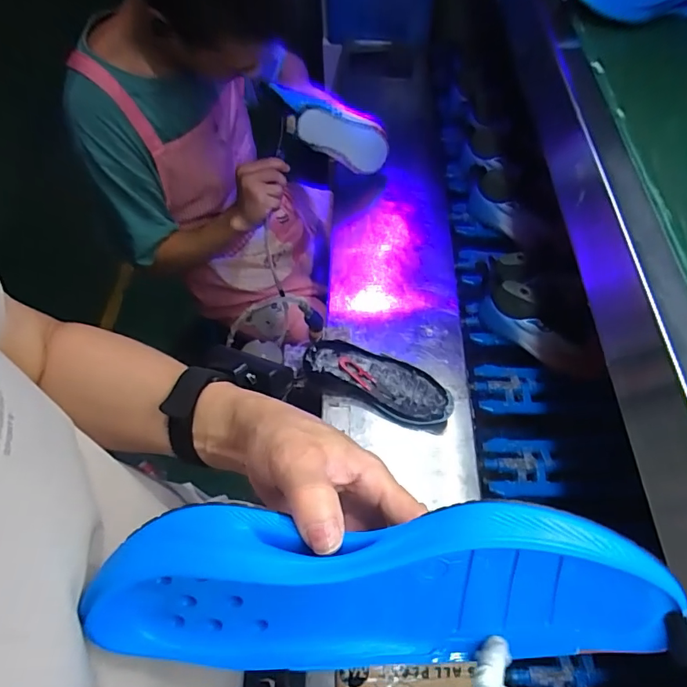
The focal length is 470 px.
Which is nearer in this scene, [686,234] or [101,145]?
[686,234]

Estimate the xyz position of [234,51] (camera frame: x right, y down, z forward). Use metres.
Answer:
(-0.146, -0.399, 0.697)

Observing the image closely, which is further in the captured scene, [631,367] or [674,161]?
[631,367]

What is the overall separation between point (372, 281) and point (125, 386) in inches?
24.23

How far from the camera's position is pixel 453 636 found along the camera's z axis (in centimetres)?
24.0

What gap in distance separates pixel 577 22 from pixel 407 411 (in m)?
0.579

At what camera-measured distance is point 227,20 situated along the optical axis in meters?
0.664

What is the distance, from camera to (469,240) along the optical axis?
1050 millimetres

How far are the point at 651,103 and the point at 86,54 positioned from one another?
2.581 ft

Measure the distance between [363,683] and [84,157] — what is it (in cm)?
86.3

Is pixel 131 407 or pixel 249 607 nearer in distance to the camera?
pixel 249 607

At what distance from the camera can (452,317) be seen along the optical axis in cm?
85.4

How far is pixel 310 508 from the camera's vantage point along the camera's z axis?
0.224 metres

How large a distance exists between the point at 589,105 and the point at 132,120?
26.54 inches

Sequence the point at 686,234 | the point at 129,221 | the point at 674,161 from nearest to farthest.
the point at 686,234
the point at 674,161
the point at 129,221

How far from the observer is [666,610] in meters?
0.188

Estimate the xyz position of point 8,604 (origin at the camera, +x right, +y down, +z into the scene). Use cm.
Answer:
(-13.2, 10.5, 18.6)

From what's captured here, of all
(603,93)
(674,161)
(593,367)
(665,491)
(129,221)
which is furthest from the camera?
(129,221)

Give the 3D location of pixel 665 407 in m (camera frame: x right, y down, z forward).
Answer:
(0.510, 0.103, 0.692)

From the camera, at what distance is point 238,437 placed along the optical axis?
0.313m

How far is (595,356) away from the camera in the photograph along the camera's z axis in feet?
2.555

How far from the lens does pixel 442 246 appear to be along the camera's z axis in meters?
0.958

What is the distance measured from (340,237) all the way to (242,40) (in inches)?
14.61
